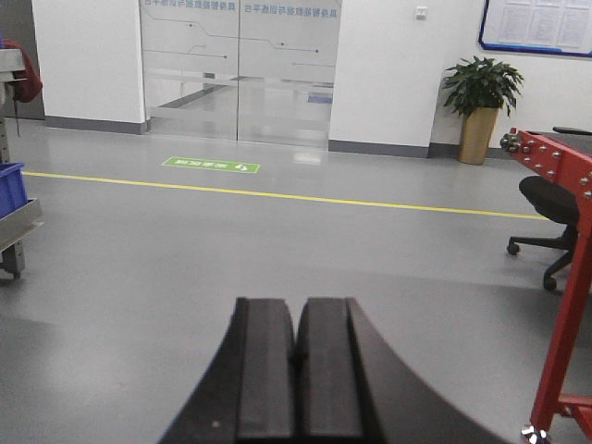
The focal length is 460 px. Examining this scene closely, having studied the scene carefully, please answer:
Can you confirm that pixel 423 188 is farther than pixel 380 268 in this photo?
Yes

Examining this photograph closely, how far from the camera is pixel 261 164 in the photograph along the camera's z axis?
3.78m

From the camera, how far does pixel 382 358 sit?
3.72 inches

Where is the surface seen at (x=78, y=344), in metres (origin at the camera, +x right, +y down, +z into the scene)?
(-0.729, 0.453, 1.530)

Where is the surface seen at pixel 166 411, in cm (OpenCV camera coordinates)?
(-36.7, 57.1, 129.4)

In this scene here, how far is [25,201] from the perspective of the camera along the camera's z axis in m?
1.67

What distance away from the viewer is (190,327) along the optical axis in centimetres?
165.1

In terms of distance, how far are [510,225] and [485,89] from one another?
1.61m

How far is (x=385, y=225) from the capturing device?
106.19 inches

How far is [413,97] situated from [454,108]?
0.45 m

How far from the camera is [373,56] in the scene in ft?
13.50

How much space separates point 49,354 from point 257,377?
1649mm

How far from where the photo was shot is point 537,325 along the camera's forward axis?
182.8 centimetres

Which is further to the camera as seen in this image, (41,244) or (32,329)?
(41,244)

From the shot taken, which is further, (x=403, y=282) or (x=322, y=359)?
(x=403, y=282)

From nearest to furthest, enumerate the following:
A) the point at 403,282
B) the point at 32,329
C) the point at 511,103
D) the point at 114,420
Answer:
the point at 114,420
the point at 32,329
the point at 403,282
the point at 511,103

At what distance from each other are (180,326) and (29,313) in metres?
0.56

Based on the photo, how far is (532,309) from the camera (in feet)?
6.36

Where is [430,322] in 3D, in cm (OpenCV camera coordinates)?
(52.0, 44.5, 179.2)

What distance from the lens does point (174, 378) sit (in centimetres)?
141.1

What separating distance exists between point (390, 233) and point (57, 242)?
1.72 m

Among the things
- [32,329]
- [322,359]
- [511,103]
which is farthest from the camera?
[511,103]

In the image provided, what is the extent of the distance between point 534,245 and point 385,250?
89.4 cm
